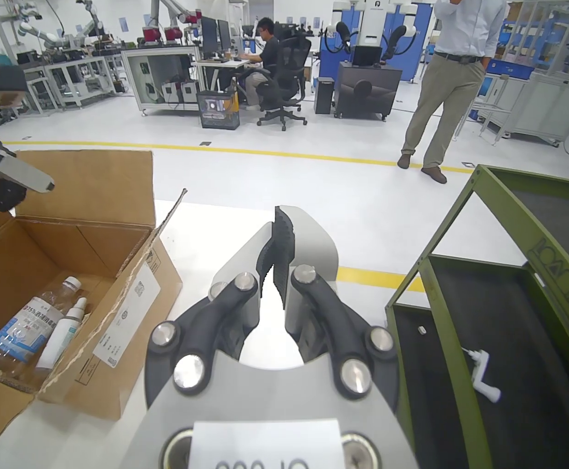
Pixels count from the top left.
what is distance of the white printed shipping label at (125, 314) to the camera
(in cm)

30.1 centimeters

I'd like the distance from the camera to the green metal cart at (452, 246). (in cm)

140.1 centimeters

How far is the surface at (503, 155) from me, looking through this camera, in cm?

243.2 centimeters

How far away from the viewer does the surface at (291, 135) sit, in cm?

255.0 centimeters

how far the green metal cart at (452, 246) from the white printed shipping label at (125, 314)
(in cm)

169.9 centimeters

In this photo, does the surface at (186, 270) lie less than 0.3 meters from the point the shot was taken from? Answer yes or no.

no

